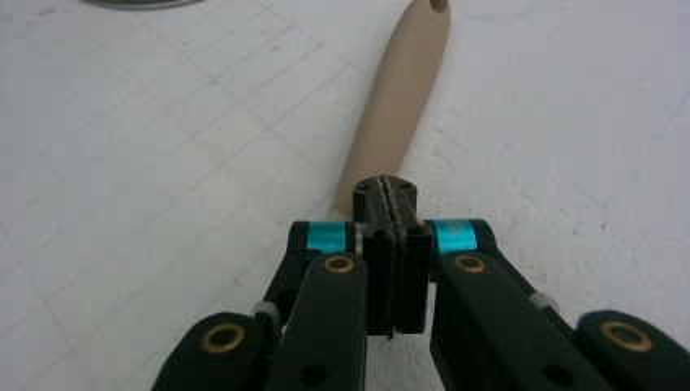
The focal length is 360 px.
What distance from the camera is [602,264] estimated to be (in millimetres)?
115

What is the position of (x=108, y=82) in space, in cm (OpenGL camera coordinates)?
(-10.7, 5.1, -15.9)

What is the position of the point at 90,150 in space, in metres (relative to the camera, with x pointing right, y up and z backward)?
(-0.103, 0.018, -0.142)

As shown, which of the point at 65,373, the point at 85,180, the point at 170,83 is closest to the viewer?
the point at 65,373

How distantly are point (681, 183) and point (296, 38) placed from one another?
166mm

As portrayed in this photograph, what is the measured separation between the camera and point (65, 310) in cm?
11.4

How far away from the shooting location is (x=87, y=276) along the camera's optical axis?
118 millimetres

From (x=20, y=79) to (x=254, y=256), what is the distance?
0.147 meters

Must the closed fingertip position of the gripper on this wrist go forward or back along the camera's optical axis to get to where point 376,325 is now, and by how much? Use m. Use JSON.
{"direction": "back", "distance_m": 0.037}

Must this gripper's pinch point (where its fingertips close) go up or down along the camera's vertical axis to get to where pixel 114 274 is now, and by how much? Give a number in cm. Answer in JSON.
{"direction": "down", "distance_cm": 2.0}

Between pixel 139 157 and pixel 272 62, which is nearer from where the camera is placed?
pixel 139 157

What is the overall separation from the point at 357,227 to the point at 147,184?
0.097 metres

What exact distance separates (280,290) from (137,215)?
0.287 ft

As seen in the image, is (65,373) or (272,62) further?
(272,62)

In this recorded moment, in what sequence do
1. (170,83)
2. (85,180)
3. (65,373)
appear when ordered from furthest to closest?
(170,83)
(85,180)
(65,373)

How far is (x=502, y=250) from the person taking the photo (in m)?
0.118

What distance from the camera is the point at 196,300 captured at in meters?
0.114

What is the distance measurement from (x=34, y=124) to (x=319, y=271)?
0.160 m

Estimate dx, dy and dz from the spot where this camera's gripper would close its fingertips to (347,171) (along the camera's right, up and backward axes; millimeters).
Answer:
(-8, 14, -3)

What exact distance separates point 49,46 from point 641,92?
27.1cm

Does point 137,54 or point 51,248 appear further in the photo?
point 137,54

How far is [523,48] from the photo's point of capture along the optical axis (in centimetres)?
16.1

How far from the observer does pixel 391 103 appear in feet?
0.424

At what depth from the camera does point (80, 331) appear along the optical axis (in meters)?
0.110

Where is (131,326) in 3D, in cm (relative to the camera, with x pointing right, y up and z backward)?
(-6.7, -4.2, -11.1)

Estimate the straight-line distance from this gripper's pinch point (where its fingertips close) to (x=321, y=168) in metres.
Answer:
0.033

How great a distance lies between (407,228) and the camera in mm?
72
